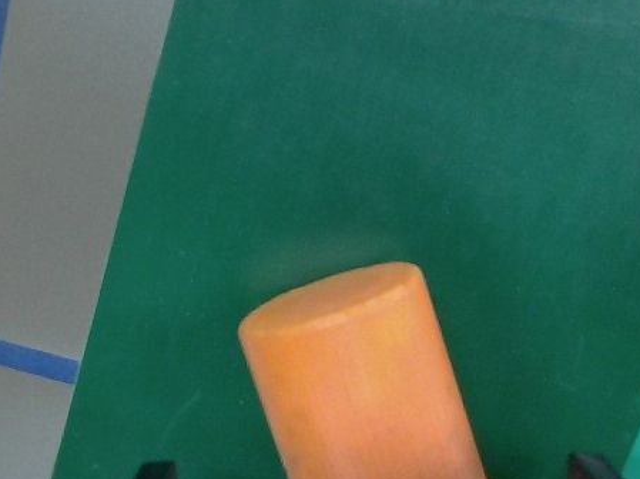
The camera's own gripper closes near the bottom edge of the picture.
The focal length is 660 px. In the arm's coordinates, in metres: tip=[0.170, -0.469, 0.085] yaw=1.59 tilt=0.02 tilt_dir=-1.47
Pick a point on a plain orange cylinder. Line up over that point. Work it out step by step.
Plain orange cylinder: at (367, 422)
Going straight down, the gripper lands at: (368, 475)
Error right in the image: about -0.001 m
Error up in the image: about 0.018 m
Image right, in the arm's axes = (cos(yaw), sin(yaw)) = (cos(1.59), sin(1.59)) = (-0.019, 1.000)
Image up, in the arm's axes = (-sin(yaw), cos(yaw)) = (-1.000, -0.019)
Move = error right * image right + error up * image up = -0.001 * (-0.019, 1.000) + 0.018 * (-1.000, -0.019) = (-0.018, -0.001) m
Target = tip + move = (0.170, -0.469) + (-0.018, -0.001) = (0.152, -0.470) m
Length of the move = sqrt((-0.018)^2 + (-0.001)^2) = 0.018 m
Lined up before the move (within 0.02 m)? 0.018 < 0.02, so yes
